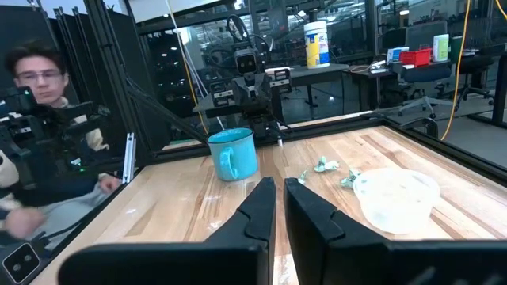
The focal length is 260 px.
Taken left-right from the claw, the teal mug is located 66 mm to the left.
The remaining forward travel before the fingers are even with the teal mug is 405 mm.
